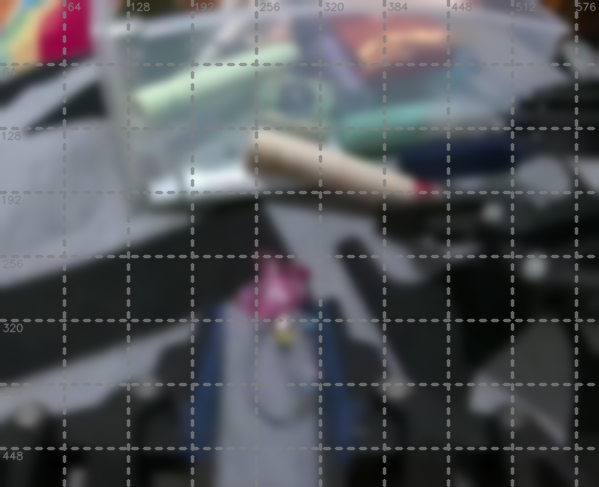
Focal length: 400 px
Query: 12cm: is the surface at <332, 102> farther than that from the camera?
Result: yes
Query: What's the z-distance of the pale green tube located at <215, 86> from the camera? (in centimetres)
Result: 12.6cm
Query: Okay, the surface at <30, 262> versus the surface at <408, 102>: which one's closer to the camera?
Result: the surface at <30, 262>
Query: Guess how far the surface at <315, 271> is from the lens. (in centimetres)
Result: 14.6cm
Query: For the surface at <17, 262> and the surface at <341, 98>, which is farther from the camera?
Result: the surface at <341, 98>
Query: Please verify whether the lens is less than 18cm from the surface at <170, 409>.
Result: yes
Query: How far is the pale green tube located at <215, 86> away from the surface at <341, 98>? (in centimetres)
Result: 5.8cm
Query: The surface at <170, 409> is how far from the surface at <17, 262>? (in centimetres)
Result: 9.7cm
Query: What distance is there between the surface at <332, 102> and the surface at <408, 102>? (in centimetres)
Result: 4.6cm
